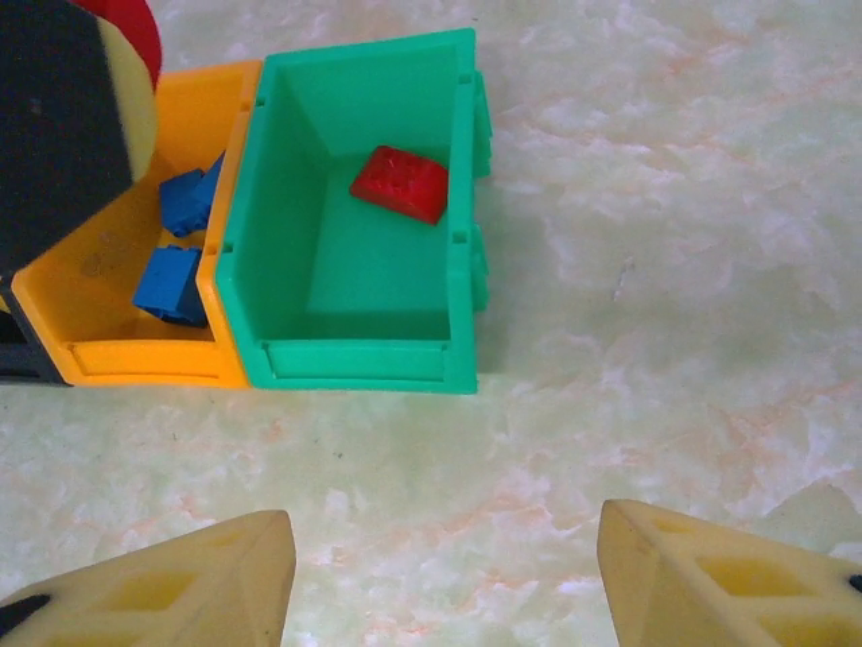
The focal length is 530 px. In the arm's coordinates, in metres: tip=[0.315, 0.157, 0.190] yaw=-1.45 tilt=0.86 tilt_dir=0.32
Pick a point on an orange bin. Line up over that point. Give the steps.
Orange bin: at (76, 290)
Where the gripper would land: (527, 538)
Error right in the picture ≈ -0.240 m
Error up in the picture ≈ 0.135 m
Picture right, in the arm's axes = (cos(yaw), sin(yaw)) = (cos(-1.45), sin(-1.45)) = (0.121, -0.993)
Picture up, in the arm's axes = (-sin(yaw), cos(yaw)) = (0.993, 0.121)
Move = error right × picture right + error up × picture up = -0.240 × (0.121, -0.993) + 0.135 × (0.993, 0.121) = (0.105, 0.255) m
New position = tip + move = (0.315, 0.157) + (0.105, 0.255) = (0.420, 0.412) m
Distance to move = √(0.105² + 0.255²) = 0.276 m
Lined up before moving (within 0.02 m)? 0.276 ≥ 0.02, so no
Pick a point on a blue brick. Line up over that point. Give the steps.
Blue brick: at (166, 293)
Where the gripper would land: (527, 538)
Error right in the picture ≈ -0.195 m
Error up in the picture ≈ 0.136 m
Picture right, in the arm's axes = (cos(yaw), sin(yaw)) = (cos(-1.45), sin(-1.45)) = (0.121, -0.993)
Picture up, in the arm's axes = (-sin(yaw), cos(yaw)) = (0.993, 0.121)
Move = error right × picture right + error up × picture up = -0.195 × (0.121, -0.993) + 0.136 × (0.993, 0.121) = (0.111, 0.210) m
New position = tip + move = (0.315, 0.157) + (0.111, 0.210) = (0.426, 0.367) m
Distance to move = √(0.111² + 0.210²) = 0.238 m
Lined up before moving (within 0.02 m)? 0.238 ≥ 0.02, so no
